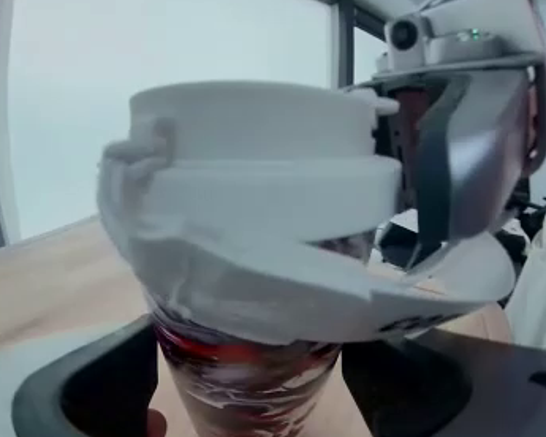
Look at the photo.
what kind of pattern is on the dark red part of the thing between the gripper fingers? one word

marbled

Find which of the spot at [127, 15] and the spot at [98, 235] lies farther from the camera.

the spot at [127, 15]

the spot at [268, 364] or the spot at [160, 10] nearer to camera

the spot at [268, 364]

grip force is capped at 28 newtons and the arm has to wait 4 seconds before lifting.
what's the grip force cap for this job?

the grip force is capped at 28 newtons.

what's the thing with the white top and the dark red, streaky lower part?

a cup with a lid

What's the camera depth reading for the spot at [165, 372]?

6.7 inches

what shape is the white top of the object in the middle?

it's round, like a short wide cylinder.

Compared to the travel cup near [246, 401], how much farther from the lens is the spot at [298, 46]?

37.9 inches

